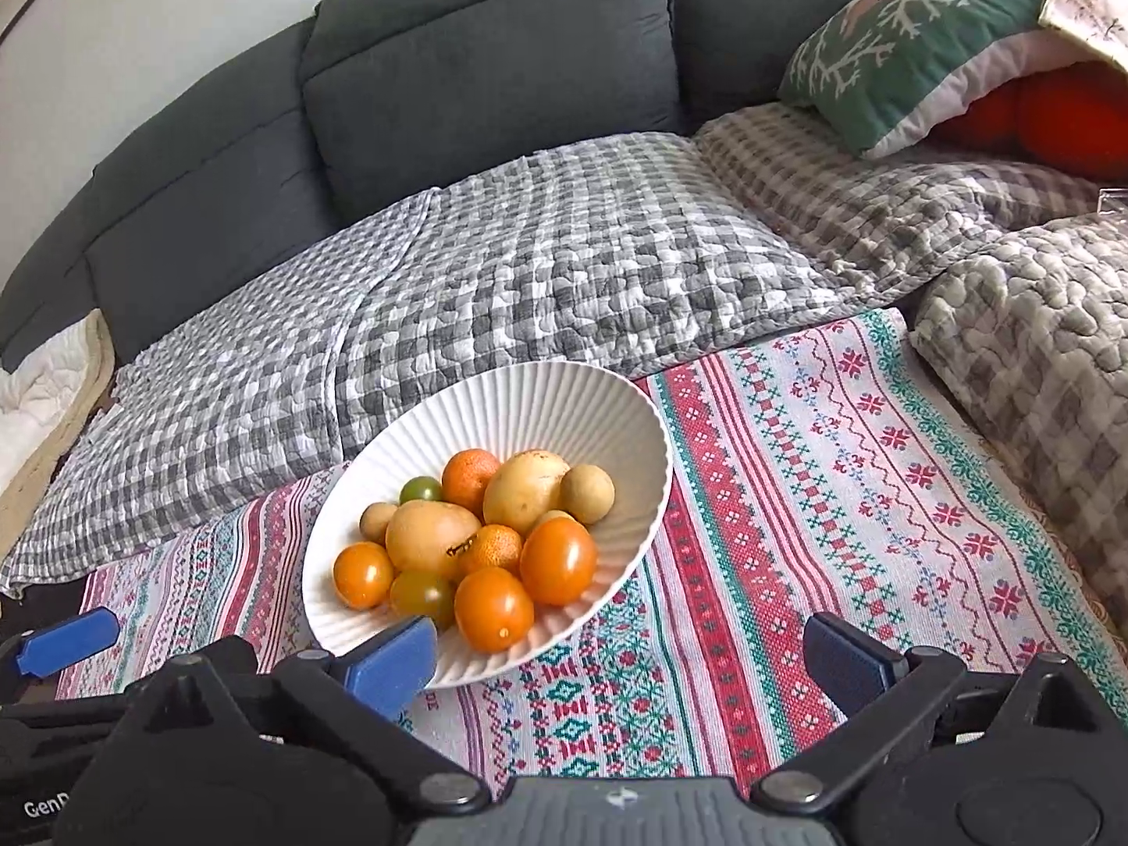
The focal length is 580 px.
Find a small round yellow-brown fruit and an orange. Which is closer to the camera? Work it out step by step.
Small round yellow-brown fruit: pixel (587, 493), depth ≈ 25.9 cm
Orange: pixel (466, 476), depth ≈ 30.0 cm
Depths: 25.9 < 30.0
Answer: small round yellow-brown fruit
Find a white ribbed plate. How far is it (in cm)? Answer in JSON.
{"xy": [574, 409], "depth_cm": 32.4}
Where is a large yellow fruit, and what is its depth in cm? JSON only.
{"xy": [422, 529], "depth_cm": 26.6}
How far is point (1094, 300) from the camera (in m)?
0.216
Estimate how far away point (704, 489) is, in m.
0.295
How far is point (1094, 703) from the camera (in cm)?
6.0
